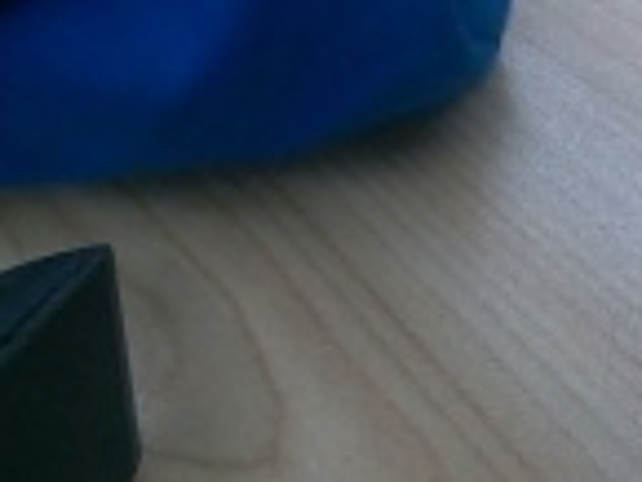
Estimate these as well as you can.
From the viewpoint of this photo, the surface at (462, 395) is 4 inches away.
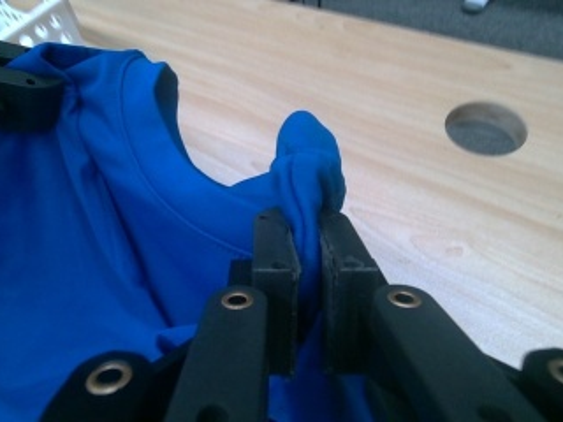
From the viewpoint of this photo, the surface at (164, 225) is 5 inches away.
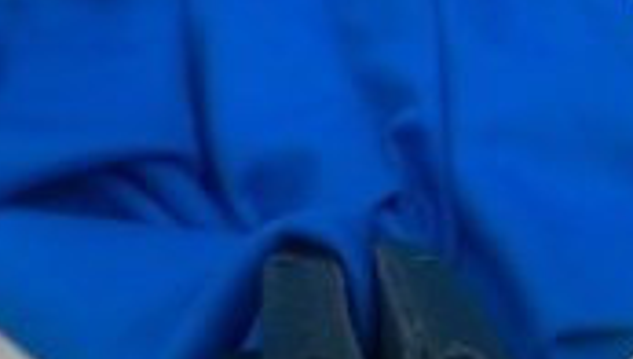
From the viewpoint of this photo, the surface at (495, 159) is 5 inches away.
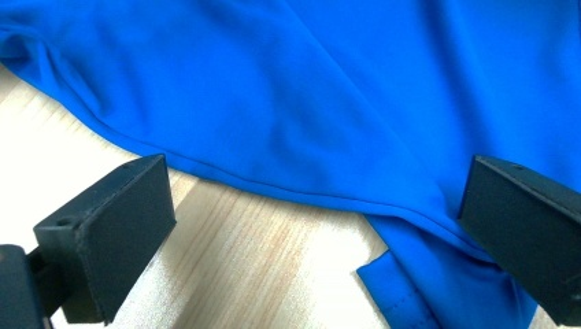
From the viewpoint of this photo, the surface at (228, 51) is 5 inches away.
